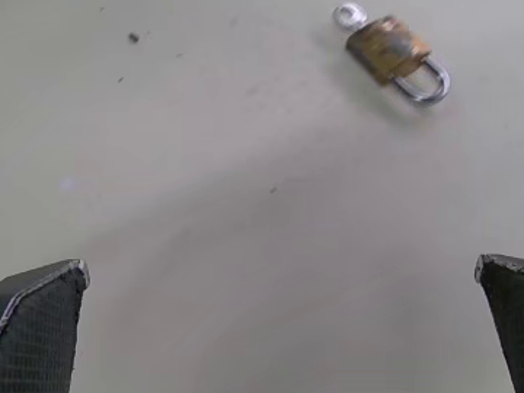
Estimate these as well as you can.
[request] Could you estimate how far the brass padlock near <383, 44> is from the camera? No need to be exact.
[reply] The camera sees the brass padlock near <383, 44> at a depth of 20 cm.
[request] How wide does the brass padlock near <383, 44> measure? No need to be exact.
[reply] The true width of the brass padlock near <383, 44> is 2 cm.
